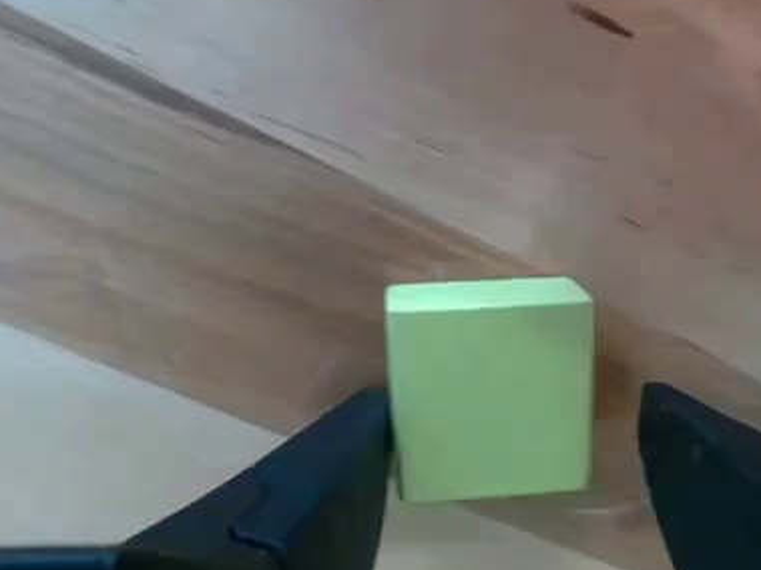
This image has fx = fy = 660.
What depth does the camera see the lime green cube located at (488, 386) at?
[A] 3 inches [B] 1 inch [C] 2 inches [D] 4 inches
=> D
